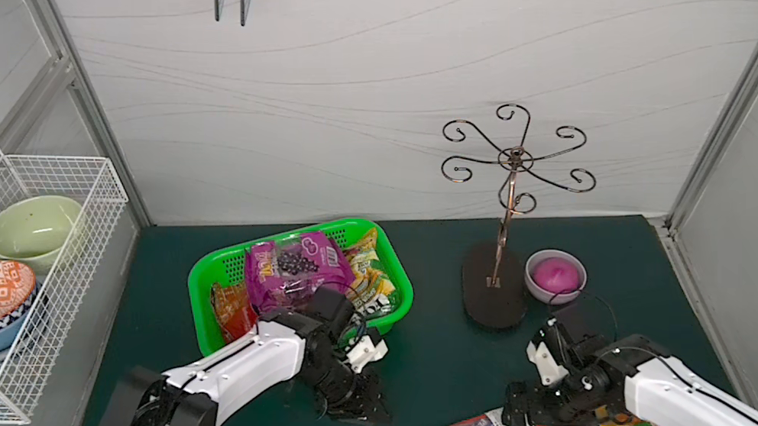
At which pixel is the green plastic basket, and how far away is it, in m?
(232, 268), 1.079 m
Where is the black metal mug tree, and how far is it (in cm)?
(496, 282), 110.9 cm
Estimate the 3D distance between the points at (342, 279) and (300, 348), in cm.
38.4
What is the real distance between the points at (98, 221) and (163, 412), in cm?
35.0
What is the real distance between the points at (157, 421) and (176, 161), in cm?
75.0
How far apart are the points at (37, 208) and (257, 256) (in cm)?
38.4
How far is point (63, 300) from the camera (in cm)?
67.0
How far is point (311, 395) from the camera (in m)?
0.765
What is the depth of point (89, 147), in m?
1.070
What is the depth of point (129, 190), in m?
1.159
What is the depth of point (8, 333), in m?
0.585
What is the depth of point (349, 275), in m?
1.033
